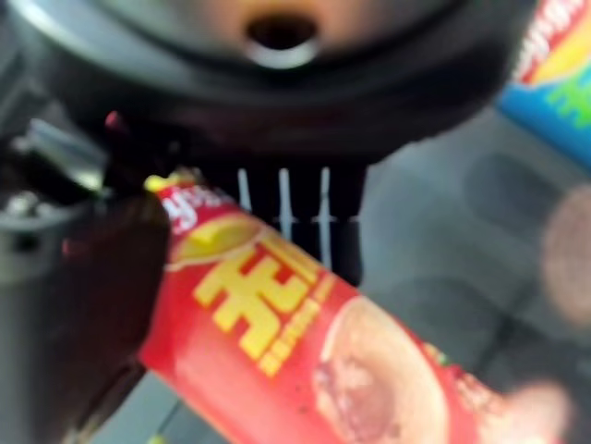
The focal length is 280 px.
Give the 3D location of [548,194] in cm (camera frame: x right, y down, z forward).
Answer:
(25.4, -3.7, 27.8)

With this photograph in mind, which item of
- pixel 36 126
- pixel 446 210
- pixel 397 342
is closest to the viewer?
pixel 36 126

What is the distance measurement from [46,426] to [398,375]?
0.090 metres

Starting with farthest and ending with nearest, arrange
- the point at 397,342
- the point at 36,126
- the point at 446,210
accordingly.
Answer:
the point at 446,210
the point at 397,342
the point at 36,126

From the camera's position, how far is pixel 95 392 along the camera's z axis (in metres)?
0.073

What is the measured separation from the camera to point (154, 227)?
73 mm

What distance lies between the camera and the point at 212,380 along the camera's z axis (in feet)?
0.247

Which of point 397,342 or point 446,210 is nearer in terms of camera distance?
point 397,342

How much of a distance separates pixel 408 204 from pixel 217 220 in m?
0.259

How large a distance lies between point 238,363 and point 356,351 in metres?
0.033

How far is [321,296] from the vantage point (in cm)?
8.4

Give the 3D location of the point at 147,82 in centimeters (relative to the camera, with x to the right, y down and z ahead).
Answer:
(-2.5, -2.6, 4.8)

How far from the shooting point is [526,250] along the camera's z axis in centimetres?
27.8

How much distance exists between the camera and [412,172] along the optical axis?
0.990ft

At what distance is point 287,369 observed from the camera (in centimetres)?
7.5

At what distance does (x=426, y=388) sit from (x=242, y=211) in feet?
0.250

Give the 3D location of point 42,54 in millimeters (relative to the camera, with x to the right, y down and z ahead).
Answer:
(-43, -31, 47)

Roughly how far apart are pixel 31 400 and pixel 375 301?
27.7 centimetres

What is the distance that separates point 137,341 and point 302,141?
0.071m

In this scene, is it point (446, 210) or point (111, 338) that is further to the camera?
point (446, 210)

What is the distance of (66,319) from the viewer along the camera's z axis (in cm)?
6.1

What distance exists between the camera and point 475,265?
286 mm

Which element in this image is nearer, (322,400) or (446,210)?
(322,400)
